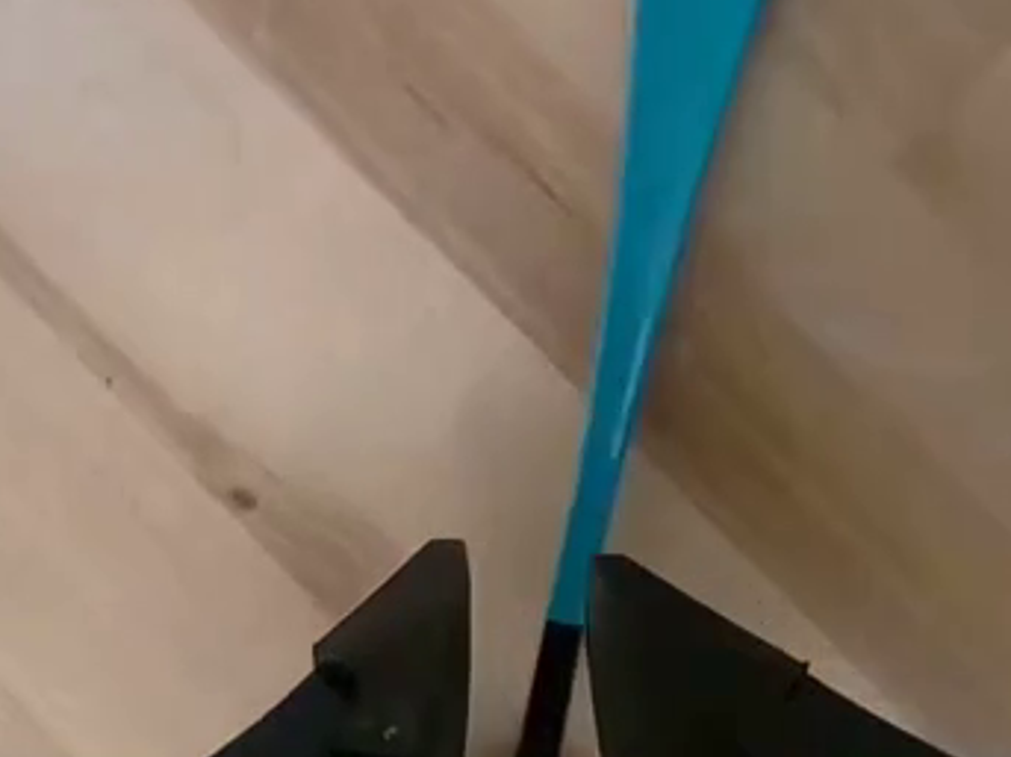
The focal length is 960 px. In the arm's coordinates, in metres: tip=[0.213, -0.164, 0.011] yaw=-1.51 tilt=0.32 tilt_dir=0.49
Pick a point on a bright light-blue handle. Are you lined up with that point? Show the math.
Bright light-blue handle: pixel (673, 219)
Spot straight below the gripper: (558, 565)
Gap right in the image ≈ 0.014 m
Gap up in the image ≈ 0.045 m
Image right, in the arm's axes = (cos(yaw), sin(yaw)) = (cos(-1.51), sin(-1.51)) = (0.061, -0.998)
Image up, in the arm's axes = (-sin(yaw), cos(yaw)) = (0.998, 0.061)
Move = gap right · image right + gap up · image up = 0.014 · (0.061, -0.998) + 0.045 · (0.998, 0.061) = (0.046, -0.011) m
Target = tip + move = (0.213, -0.164) + (0.046, -0.011) = (0.259, -0.175) m
Length of the move = √(0.046² + (-0.011)²) = 0.047 m
Lined up (within 0.02 m)? 0.047 ≥ 0.02, so no
